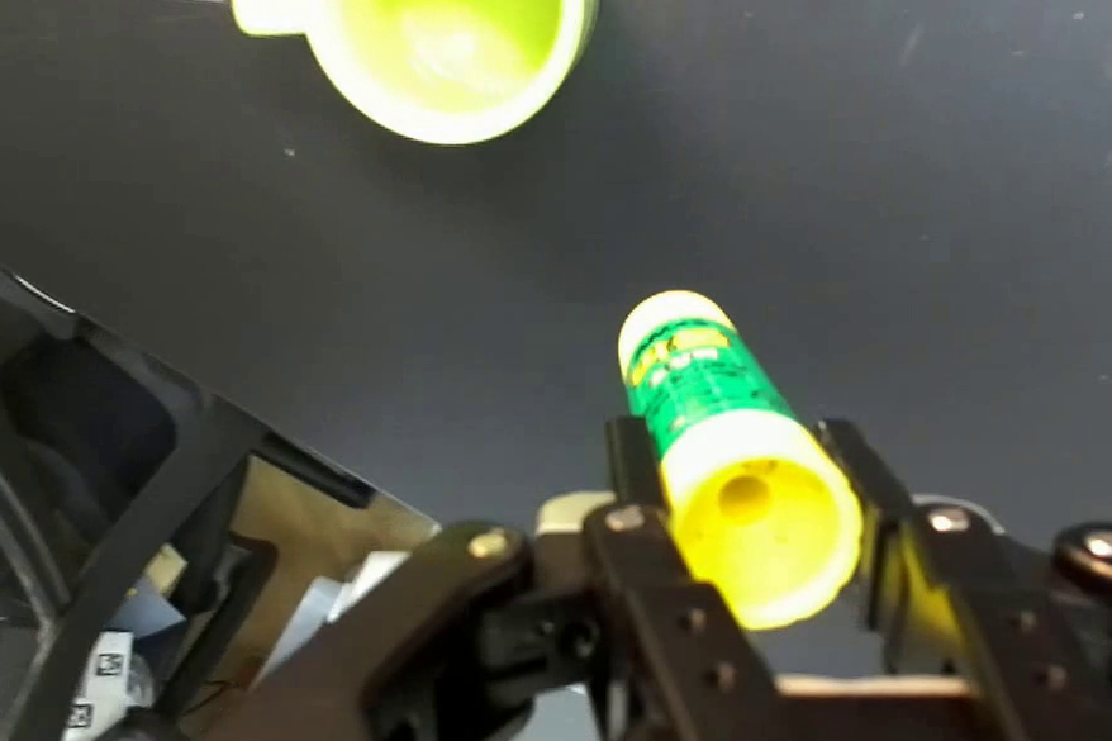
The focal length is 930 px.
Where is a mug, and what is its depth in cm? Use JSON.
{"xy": [438, 4], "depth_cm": 36.6}
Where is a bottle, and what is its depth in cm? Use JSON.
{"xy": [759, 492], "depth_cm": 15.8}
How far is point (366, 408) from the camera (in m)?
0.451
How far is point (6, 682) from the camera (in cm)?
69.6
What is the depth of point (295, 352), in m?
0.443
